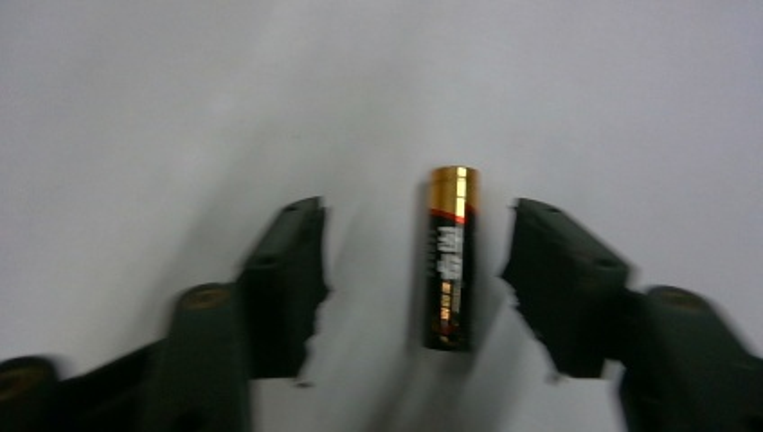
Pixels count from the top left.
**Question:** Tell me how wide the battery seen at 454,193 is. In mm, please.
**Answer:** approx. 12 millimetres

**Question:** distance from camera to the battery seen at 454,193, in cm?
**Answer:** approx. 10.7 centimetres

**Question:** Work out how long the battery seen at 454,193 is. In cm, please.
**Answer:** approx. 4.9 centimetres

